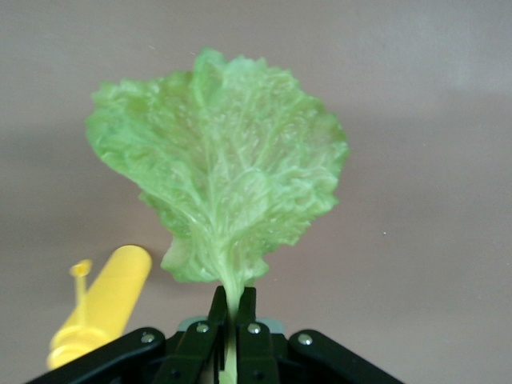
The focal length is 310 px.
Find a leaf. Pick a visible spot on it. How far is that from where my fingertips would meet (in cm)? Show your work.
Where the fingertips would meet: pixel (237, 306), depth ≈ 16.4 cm
Leaf: pixel (224, 180), depth ≈ 13.3 cm
Ahead = object depth − fingertip depth = 13.3 − 16.4 = -3.1 cm
Right of the fingertips ≈ -0.4 cm
Down from the fingertips ≈ -6.5 cm
Total distance = √(ahead² + right² + down²) = √((-3.1)² + (-0.4)² + (-6.5)²) = 7.2 cm
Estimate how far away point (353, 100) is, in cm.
33.6
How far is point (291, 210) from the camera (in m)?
0.142
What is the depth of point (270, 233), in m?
0.147
